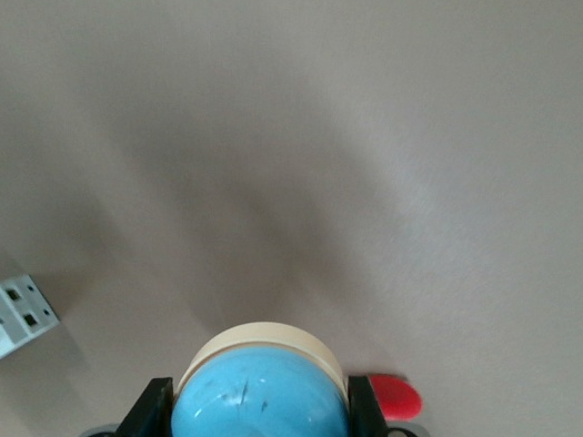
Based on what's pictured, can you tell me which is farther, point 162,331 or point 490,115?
point 162,331

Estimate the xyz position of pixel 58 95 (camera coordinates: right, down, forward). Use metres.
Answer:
(-0.134, -0.071, 0.248)

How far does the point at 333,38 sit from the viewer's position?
232mm

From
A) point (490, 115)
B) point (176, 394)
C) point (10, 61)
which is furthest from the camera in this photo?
point (10, 61)

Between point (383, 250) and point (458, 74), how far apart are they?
0.329 feet

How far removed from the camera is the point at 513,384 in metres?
0.239

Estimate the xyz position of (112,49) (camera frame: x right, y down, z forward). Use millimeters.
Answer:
(-100, -95, 243)

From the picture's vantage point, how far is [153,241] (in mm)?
251

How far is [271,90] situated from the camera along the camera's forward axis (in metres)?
0.237

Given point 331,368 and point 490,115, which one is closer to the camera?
point 331,368

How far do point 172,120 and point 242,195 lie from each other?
58mm

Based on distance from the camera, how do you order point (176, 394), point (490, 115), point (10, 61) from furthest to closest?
point (10, 61)
point (490, 115)
point (176, 394)

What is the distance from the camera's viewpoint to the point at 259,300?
24.9 cm

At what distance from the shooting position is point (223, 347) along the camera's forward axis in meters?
0.141

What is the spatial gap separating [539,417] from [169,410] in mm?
212

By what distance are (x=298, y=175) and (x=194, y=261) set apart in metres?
0.078

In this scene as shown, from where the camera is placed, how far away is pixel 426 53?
0.750 feet

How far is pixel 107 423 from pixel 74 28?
0.239 metres

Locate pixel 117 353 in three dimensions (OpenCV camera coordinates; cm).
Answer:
(-10.8, 8.4, 26.0)

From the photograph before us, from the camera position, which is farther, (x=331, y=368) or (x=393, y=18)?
(x=393, y=18)

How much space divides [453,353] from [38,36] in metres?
0.297

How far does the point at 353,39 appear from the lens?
231mm

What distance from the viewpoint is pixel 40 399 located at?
26.8 cm
